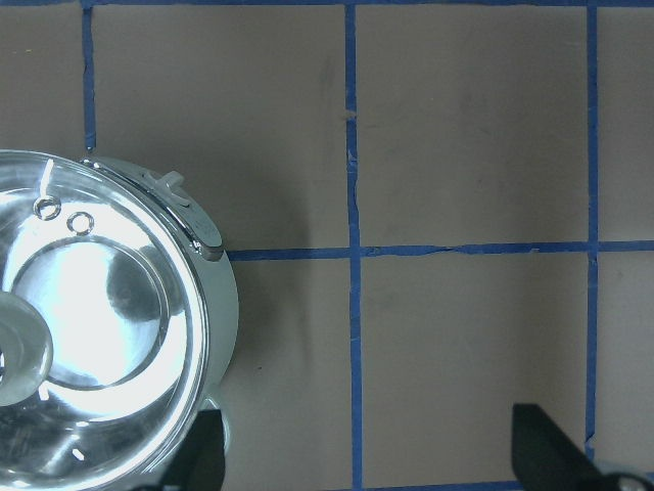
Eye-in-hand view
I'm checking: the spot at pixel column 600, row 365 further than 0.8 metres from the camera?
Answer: nope
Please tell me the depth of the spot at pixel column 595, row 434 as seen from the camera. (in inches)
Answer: 18.6 inches
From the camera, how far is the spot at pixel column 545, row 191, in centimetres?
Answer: 45.9 centimetres
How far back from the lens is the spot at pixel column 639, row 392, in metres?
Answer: 0.474 metres
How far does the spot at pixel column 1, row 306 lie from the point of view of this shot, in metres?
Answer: 0.268 metres
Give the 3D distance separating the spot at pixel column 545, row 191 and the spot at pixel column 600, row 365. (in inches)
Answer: 7.2 inches
